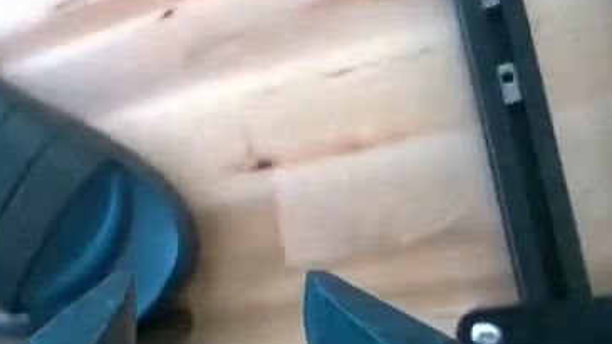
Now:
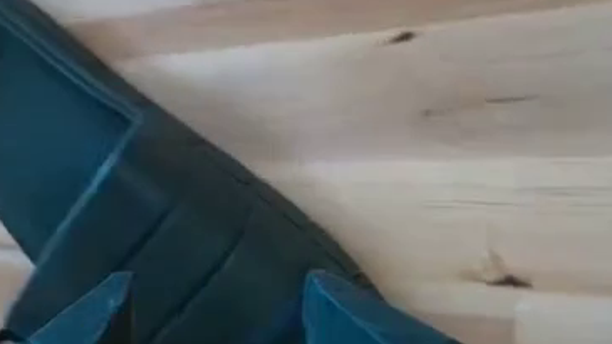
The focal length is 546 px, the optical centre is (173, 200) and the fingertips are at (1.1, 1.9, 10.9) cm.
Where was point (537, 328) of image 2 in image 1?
[287, 197]
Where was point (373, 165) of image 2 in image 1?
[164, 100]
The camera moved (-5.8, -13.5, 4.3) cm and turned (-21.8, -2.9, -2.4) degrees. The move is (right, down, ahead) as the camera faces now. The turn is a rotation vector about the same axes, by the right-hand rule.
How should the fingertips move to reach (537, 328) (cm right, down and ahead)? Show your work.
In image 1: (287, 197)
Lens distortion: small
With the camera's turn undone = (287, 197) rotated by (21.8, 2.9, 2.4) degrees = (331, -17)
Parallax in y = -17 − 328 = -345 px
Pixels from centre = -17 − 200 = -217 px
Depth = (focal length × move down − pixels from centre × move ahead) ÷ parallax = (546 × (-13.5) − (-217) × 4.3) ÷ (-345) = (-7371 − (-933.1)) ÷ (-345) = -6437.9 ÷ (-345) = 18.7 cm
Right of the camera = (x − centre x) × depth ÷ focal length = (537 − 173) × 18.7 ÷ 546 = 12.5 cm
Down from the camera = (y − centre y) × depth ÷ focal length = (328 − 200) × 18.7 ÷ 546 = 4.4 cm
From the fingertips = (right, down, depth) − fingertips = (12.5, 4.4, 18.7) − (1.1, 1.9, 10.9) = (11.4, 2.5, 7.8) cm
If I closed now, would that point be between the fingertips? no
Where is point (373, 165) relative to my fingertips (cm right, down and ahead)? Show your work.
In image 1: (164, 100)
Lens distortion: small
With the camera's turn undone = (164, 100) rotated by (21.8, 2.9, 2.4) degrees = (203, -143)
Parallax in y = -143 − 165 = -308 px
Pixels from centre = -143 − 200 = -343 px
Depth = (focal length × move down − pixels from centre × move ahead) ÷ parallax = (546 × (-13.5) − (-343) × 4.3) ÷ (-308) = (-7371 − (-1474.9)) ÷ (-308) = -5896.1 ÷ (-308) = 19.1 cm
Right of the camera = (x − centre x) × depth ÷ focal length = (373 − 173) × 19.1 ÷ 546 = 7.0 cm
Down from the camera = (y − centre y) × depth ÷ focal length = (165 − 200) × 19.1 ÷ 546 = -1.2 cm
From the fingertips = (right, down, depth) − fingertips = (7.0, -1.2, 19.1) − (1.1, 1.9, 10.9) = (5.9, -3.1, 8.2) cm
If I closed now, would that point be between the fingertips? no
